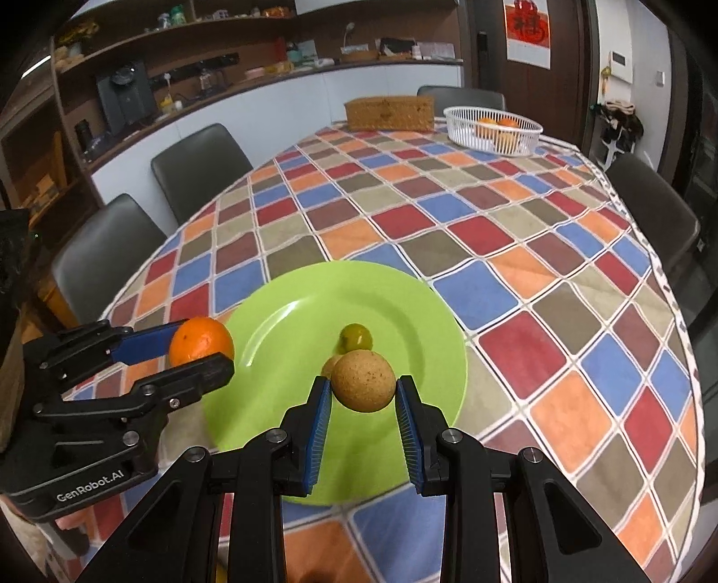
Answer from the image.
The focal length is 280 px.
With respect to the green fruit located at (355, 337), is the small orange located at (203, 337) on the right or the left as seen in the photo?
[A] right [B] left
B
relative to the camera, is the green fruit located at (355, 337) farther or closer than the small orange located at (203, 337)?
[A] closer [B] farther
B
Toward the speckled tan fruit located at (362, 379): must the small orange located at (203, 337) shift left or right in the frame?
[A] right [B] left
A
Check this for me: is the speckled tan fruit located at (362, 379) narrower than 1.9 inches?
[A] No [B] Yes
B
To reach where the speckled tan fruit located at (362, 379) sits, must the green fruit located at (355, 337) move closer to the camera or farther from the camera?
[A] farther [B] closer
B
